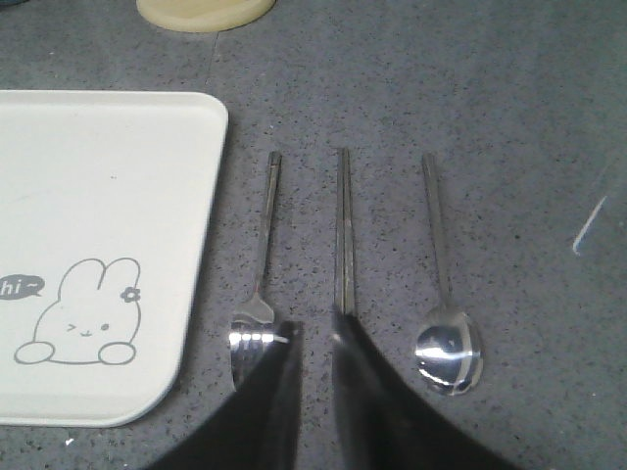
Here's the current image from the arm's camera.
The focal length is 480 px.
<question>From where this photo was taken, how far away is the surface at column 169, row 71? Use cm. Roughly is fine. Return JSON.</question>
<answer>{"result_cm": 44}</answer>
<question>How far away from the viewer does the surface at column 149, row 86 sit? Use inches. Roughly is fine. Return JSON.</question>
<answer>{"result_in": 17}</answer>
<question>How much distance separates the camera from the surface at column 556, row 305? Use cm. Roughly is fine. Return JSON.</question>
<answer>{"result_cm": 29}</answer>
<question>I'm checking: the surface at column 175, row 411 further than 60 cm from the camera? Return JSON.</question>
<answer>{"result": false}</answer>
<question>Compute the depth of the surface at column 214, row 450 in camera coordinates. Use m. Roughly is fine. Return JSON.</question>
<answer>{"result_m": 0.07}</answer>
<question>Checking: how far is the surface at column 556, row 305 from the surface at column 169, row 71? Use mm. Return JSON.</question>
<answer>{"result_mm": 368}</answer>
